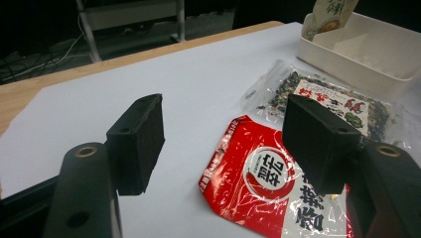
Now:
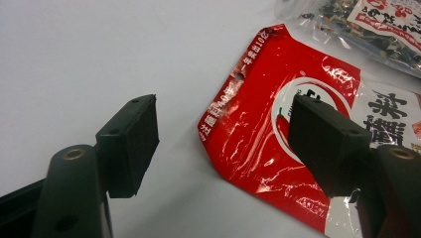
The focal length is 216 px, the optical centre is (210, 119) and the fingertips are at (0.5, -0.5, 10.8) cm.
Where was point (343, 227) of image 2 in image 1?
out of view
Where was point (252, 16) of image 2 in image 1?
[227, 110]
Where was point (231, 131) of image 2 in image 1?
[219, 185]
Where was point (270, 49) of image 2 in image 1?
[240, 130]
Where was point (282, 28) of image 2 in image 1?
[246, 117]
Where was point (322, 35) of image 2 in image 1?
[272, 118]
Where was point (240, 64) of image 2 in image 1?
[221, 143]
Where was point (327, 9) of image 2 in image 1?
[273, 101]
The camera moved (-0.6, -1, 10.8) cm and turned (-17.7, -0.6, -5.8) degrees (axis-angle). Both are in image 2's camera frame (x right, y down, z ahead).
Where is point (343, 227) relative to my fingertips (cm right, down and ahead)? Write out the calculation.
Same point in image 1: out of view, so can't triangulate
Depth by eye ≈ 13.2 cm
Right of the camera = (x - centre x) × depth / focal length = (343 - 210) × 13.2 / 216 = 8.1 cm
Down from the camera = (y - centre y) × depth / focal length = (227 - 119) × 13.2 / 216 = 6.6 cm
Offset = (right, down, depth) - fingertips = (8.1, 6.6, 13.2) - (0.5, -0.5, 10.8) = (7.6, 7.1, 2.4) cm
Between the fingers? no
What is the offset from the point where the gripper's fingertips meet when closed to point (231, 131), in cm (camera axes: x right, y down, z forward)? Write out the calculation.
Same point in image 1: (219, 185)
Lens distortion: small, but the parallax is too slight for a reliable depth
Depth by eye ≈ 15.2 cm
Right of the camera = (x - centre x) × depth / focal length = (231 - 210) × 15.2 / 216 = 1.5 cm
Down from the camera = (y - centre y) × depth / focal length = (131 - 119) × 15.2 / 216 = 0.8 cm
Offset = (right, down, depth) - fingertips = (1.5, 0.8, 15.2) - (0.5, -0.5, 10.8) = (1.0, 1.3, 4.4) cm
Between the fingers? no
